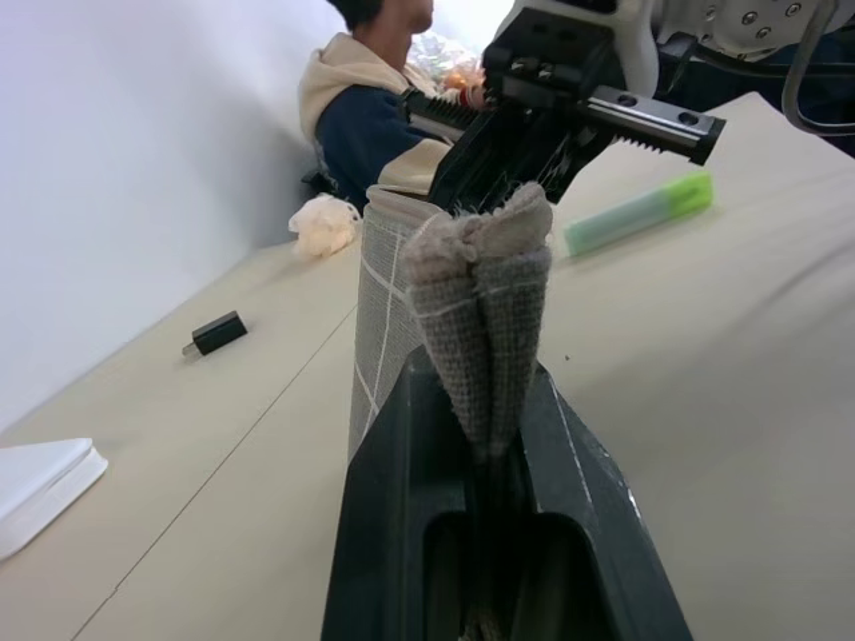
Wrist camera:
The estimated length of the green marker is eleven centimetres.
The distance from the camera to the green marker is thirty-eight centimetres.
